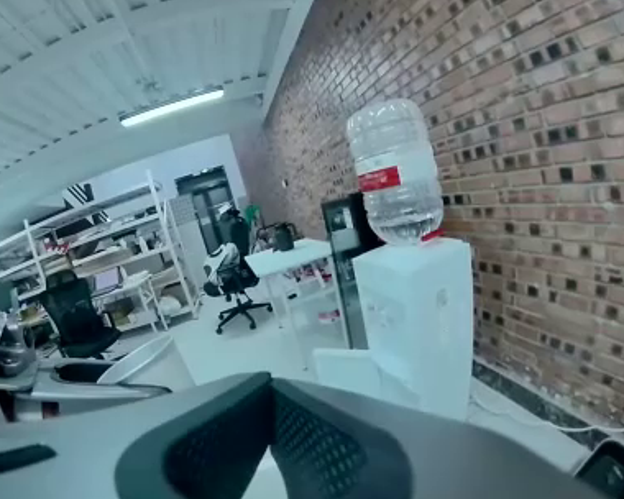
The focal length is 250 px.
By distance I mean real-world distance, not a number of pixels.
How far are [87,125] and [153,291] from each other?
7.762 ft

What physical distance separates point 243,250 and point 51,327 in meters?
2.515

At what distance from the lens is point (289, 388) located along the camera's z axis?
9.6 cm

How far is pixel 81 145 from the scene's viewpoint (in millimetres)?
2324

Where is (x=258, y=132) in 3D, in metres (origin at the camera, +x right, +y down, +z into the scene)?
(-0.821, -1.918, 3.729)

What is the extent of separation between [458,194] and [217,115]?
3250 millimetres

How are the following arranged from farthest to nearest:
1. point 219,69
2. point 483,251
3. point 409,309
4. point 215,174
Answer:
point 215,174
point 219,69
point 483,251
point 409,309

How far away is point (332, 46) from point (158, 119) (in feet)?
8.600

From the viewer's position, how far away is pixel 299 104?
2.108 m

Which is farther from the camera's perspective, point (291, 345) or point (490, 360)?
point (291, 345)

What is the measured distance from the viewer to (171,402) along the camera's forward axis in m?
0.072

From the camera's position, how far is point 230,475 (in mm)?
73

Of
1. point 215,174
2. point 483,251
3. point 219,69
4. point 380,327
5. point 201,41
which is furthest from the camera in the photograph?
point 215,174

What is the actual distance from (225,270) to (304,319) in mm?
853

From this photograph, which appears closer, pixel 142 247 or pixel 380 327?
pixel 380 327

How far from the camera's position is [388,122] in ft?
2.071

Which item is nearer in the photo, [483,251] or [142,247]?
[483,251]

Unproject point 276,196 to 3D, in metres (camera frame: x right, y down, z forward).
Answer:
(-0.582, -0.907, 4.095)

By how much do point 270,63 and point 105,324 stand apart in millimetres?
3414

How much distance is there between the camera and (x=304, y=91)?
6.302ft

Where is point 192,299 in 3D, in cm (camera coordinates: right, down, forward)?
(-152.9, 65.8, 292.2)

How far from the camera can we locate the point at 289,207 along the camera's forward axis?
358.5 centimetres

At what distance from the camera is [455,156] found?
947mm
